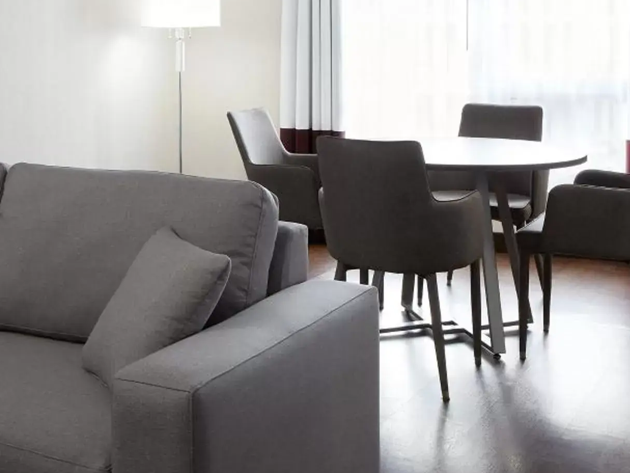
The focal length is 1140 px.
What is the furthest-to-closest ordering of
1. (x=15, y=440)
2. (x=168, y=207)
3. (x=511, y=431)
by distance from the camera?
(x=511, y=431) > (x=168, y=207) > (x=15, y=440)

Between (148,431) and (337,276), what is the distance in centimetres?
244

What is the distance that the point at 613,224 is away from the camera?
4485 mm

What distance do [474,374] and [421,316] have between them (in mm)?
848

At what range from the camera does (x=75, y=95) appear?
646 cm

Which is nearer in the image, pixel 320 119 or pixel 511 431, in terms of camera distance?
pixel 511 431

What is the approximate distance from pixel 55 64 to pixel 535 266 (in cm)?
300

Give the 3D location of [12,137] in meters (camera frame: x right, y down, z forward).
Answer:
(-1.61, -0.53, 5.91)

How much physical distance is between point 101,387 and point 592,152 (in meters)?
4.95

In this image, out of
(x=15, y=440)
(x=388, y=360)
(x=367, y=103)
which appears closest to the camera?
(x=15, y=440)

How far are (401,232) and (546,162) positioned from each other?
2.62 ft

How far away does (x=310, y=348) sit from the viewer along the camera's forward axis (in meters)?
2.50

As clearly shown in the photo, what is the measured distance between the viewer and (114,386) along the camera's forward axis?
84.1 inches

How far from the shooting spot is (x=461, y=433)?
3.79 meters

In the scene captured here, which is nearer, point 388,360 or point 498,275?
point 388,360

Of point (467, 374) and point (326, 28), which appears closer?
point (467, 374)

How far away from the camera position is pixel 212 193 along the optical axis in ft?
9.31

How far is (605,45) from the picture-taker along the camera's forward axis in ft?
22.6

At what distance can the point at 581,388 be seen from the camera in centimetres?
434

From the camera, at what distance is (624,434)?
383cm

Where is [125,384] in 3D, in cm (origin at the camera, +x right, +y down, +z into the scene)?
(-35, 28, 211)

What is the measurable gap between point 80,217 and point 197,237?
0.38m

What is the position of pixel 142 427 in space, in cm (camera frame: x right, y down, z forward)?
(-32, 35, 209)
